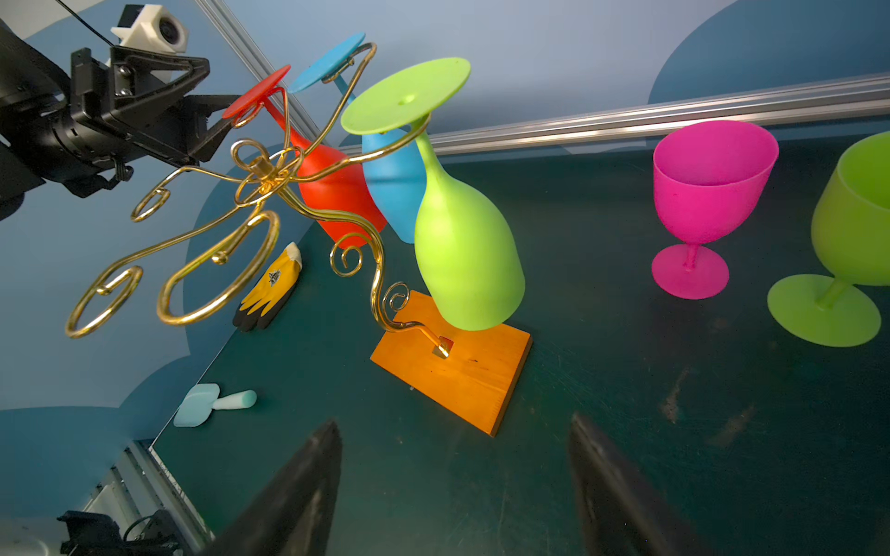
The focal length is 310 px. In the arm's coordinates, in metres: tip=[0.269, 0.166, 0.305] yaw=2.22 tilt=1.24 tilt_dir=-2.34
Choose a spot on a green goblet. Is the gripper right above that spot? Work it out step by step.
Green goblet: at (817, 306)
Spot straight below the gripper: (566, 517)
Error right in the image: about 0.280 m
Error up in the image: about 0.144 m
Image right, in the arm's axes = (cos(yaw), sin(yaw)) = (cos(2.22), sin(2.22)) = (-0.605, 0.797)
Image up, in the arm's axes = (-sin(yaw), cos(yaw)) = (-0.797, -0.605)
Move = error right * image right + error up * image up = 0.280 * (-0.605, 0.797) + 0.144 * (-0.797, -0.605) = (-0.284, 0.136) m
New position = tip + move = (0.269, 0.166) + (-0.284, 0.136) = (-0.015, 0.302) m
Length of the move = sqrt((-0.284)^2 + 0.136^2) = 0.315 m
Lined up (within 0.02 m)? 0.315 >= 0.02, so no
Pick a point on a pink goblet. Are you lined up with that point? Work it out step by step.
Pink goblet: at (715, 159)
Spot straight below the gripper: (566, 517)
Error right in the image: about 0.219 m
Error up in the image: about 0.241 m
Image right, in the arm's axes = (cos(yaw), sin(yaw)) = (cos(2.22), sin(2.22)) = (-0.605, 0.797)
Image up, in the arm's axes = (-sin(yaw), cos(yaw)) = (-0.797, -0.605)
Move = error right * image right + error up * image up = 0.219 * (-0.605, 0.797) + 0.241 * (-0.797, -0.605) = (-0.325, 0.029) m
New position = tip + move = (0.269, 0.166) + (-0.325, 0.029) = (-0.056, 0.195) m
Length of the move = sqrt((-0.325)^2 + 0.029^2) = 0.326 m
Lined up (within 0.02 m)? 0.326 >= 0.02, so no
